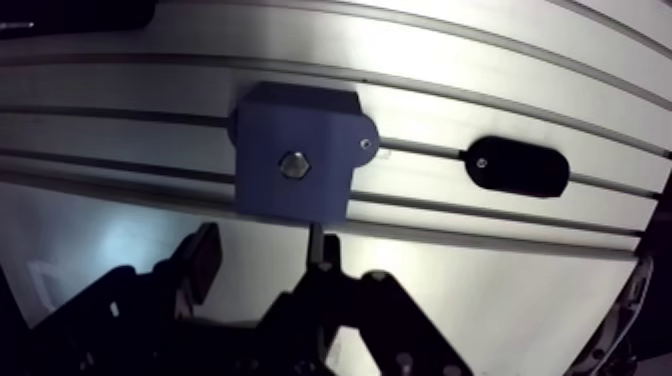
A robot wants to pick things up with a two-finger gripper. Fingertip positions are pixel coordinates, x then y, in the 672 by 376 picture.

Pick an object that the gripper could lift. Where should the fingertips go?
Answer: [[509, 207], [546, 125]]

